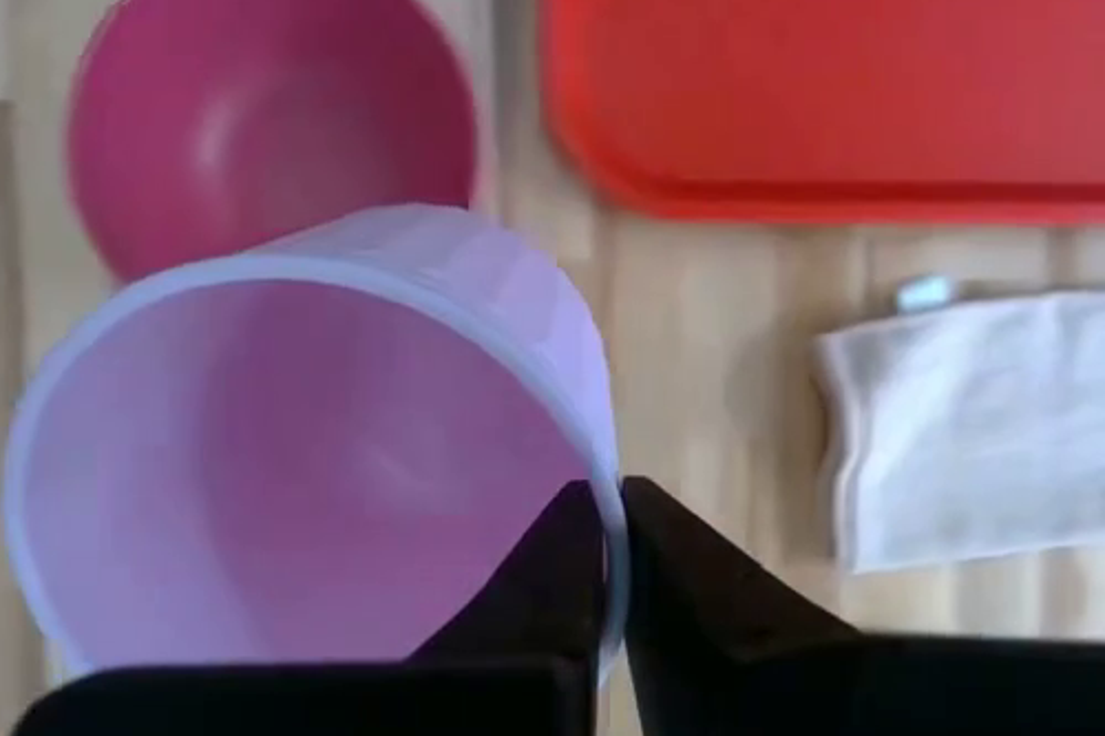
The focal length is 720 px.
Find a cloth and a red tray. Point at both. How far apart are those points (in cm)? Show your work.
Cloth: pixel (1030, 418), depth ≈ 34.6 cm
Red tray: pixel (759, 102), depth ≈ 33.9 cm
Offset in the image plane ≈ 20.1 cm
Depth offset = 34.6 - 33.9 = 0.7 cm
Total distance = √(offset in the image plane² + depth offset²) = √(20.1² + 0.7²) = 20.1 cm
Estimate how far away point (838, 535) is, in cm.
34.2
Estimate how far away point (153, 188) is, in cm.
29.3
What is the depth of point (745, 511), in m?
0.354
